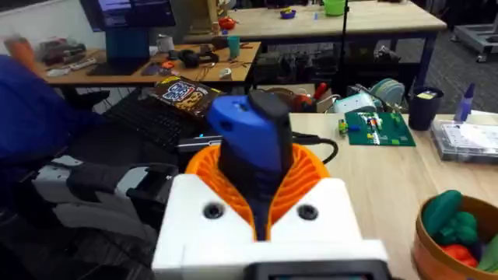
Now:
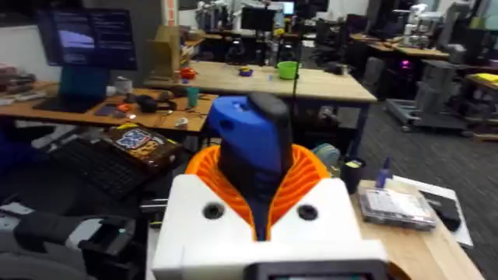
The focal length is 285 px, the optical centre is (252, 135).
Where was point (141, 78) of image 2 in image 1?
[180, 34]
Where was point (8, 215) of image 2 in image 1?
[60, 167]
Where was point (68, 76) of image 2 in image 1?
[112, 41]
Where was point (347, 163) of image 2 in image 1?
[418, 95]
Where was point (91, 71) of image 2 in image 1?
[132, 32]
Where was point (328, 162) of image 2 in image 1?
[390, 101]
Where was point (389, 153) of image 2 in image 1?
[460, 89]
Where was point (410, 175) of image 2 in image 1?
[489, 110]
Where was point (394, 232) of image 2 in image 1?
[483, 169]
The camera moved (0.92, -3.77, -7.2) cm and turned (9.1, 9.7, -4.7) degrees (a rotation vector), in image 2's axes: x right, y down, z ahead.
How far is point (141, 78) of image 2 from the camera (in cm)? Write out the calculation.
In image 1: (180, 34)
Lens distortion: small
Without the rotation = (180, 34) rotated by (-9.1, -9.7, 4.7) degrees = (137, 71)
Disparity in y = 71 − 78 = -7 px, too small to triangulate
Depth by eye ≈ 224.6 cm
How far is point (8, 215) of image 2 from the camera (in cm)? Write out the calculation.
In image 1: (60, 167)
Lens distortion: small
Without the rotation = (60, 167) rotated by (-9.1, -9.7, 4.7) degrees = (-32, 201)
Disparity in x = -32 − 8 = -40 px
Pixels from centre = -32 − 252 = -284 px
Depth = (focal length × move right − pixels from centre × move ahead) ÷ disparity = (285 × 0.92 − (-284) × (-7.2)) ÷ (-40) = (262.2 − 2044.8) ÷ (-40) = -1782.6 ÷ (-40) = 44.6 cm
